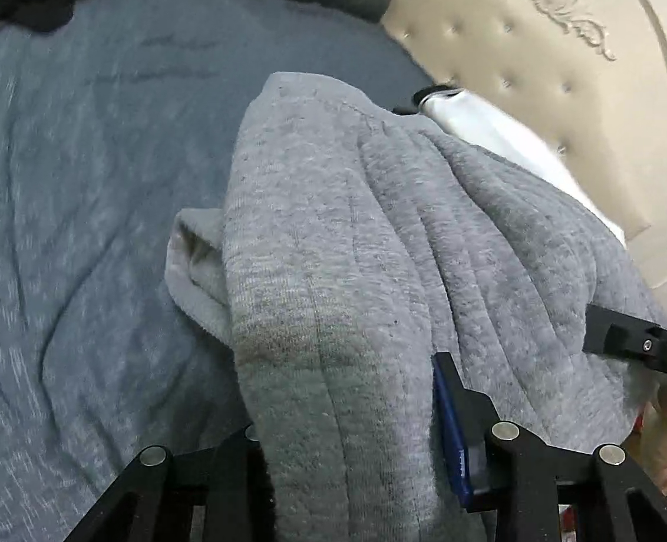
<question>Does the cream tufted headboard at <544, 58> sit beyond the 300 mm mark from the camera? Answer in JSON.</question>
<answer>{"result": true}</answer>
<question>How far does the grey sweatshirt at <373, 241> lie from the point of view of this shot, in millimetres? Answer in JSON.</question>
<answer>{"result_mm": 110}</answer>
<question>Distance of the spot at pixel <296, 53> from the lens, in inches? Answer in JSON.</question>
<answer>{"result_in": 22.8}</answer>
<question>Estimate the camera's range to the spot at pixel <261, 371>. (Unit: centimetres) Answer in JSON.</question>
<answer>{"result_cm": 8.0}</answer>
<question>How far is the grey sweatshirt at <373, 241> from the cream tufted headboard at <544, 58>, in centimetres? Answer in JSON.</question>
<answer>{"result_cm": 78.7}</answer>
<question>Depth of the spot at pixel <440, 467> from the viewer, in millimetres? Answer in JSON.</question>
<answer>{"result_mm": 79}</answer>
